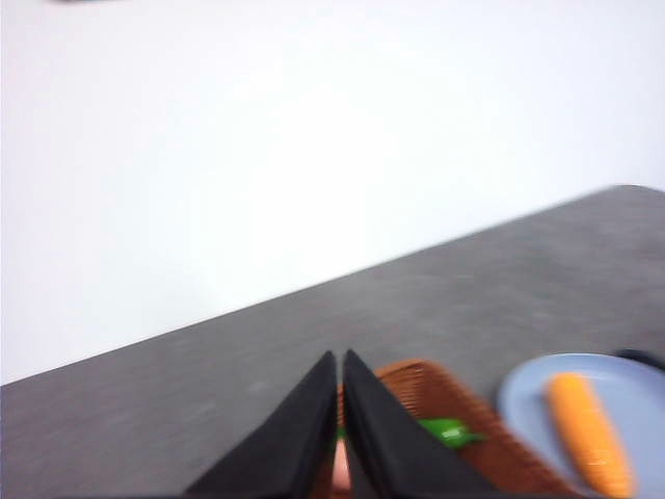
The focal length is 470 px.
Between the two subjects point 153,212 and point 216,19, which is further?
point 153,212

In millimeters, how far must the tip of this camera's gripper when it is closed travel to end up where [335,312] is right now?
650

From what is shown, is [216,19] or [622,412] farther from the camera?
[216,19]

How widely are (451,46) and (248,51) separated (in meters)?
0.35

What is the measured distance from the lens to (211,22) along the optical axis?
2.055 ft

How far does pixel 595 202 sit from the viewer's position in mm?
1066

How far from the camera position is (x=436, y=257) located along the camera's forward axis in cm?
91.0

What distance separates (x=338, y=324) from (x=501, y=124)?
50.2 cm

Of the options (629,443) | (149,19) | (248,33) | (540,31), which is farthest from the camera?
(540,31)

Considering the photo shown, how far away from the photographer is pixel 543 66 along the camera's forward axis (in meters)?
0.89

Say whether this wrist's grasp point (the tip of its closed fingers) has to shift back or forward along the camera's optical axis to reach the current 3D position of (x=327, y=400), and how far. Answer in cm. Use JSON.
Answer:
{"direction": "back", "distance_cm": 2.7}

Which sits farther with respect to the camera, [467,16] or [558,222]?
[558,222]

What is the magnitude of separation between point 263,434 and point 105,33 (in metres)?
0.64

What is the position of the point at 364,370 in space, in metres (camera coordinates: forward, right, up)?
(0.108, 0.005, -0.027)

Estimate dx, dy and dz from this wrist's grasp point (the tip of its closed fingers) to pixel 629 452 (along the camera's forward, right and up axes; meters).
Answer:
(0.345, 0.285, -0.171)

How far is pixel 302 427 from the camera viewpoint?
83 mm

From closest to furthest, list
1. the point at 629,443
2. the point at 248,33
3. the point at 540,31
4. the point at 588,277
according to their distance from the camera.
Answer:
1. the point at 629,443
2. the point at 248,33
3. the point at 588,277
4. the point at 540,31

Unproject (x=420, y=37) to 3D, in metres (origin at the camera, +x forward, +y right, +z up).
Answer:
(0.762, 0.128, 0.341)

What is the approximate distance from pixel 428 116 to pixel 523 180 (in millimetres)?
296

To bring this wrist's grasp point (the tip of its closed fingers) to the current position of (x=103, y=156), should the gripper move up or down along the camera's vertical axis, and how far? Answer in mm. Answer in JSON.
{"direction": "up", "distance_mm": 154}

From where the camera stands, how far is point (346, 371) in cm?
10.8

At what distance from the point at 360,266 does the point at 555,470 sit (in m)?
0.54

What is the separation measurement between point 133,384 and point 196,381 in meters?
0.09

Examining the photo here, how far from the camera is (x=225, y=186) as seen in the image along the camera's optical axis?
0.71 meters

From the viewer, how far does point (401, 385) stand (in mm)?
535

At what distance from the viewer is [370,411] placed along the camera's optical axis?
3.48 inches

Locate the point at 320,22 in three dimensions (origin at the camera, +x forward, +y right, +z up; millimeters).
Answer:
(687, -29, 330)
